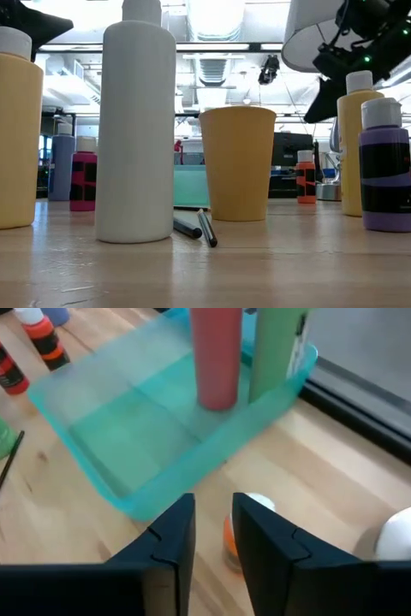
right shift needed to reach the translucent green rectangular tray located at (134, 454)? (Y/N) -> N
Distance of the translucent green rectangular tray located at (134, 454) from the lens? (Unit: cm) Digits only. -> 30.9
